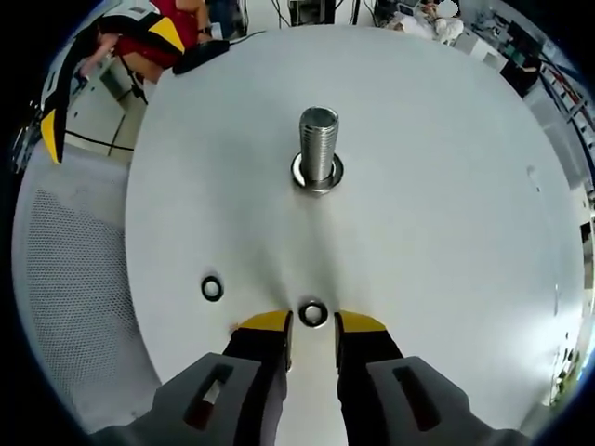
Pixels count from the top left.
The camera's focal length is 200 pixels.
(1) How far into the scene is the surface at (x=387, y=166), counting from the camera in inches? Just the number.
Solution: 6.0
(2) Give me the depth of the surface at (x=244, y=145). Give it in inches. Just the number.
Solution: 6.3
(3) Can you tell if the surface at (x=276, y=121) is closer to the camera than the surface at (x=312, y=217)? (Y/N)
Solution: N
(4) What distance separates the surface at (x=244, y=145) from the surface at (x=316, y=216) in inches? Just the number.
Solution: 3.6
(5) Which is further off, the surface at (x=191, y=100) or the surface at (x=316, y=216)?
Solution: surface at (x=191, y=100)
